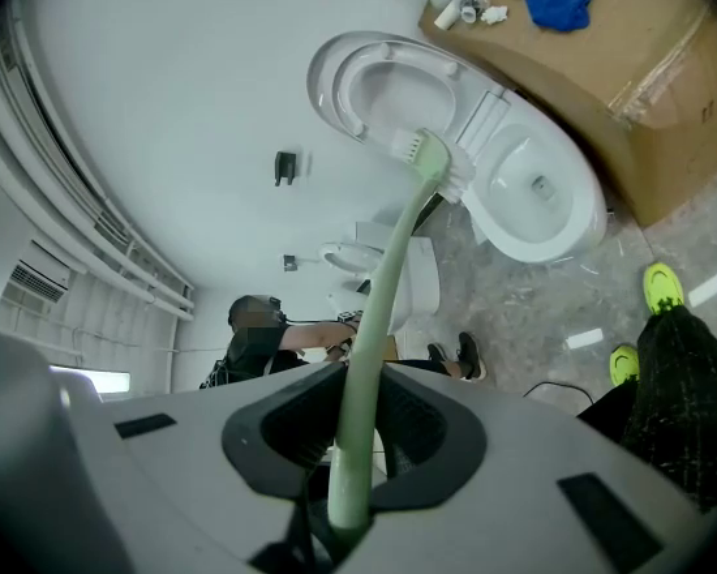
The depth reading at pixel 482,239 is 102.8 centimeters.
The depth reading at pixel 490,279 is 98.8 centimeters.
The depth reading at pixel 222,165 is 94.9 centimeters.
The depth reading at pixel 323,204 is 136.4 centimeters.
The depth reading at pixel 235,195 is 119.7 centimeters.
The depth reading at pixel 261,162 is 98.1 centimeters.
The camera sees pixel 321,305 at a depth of 285.1 centimeters.
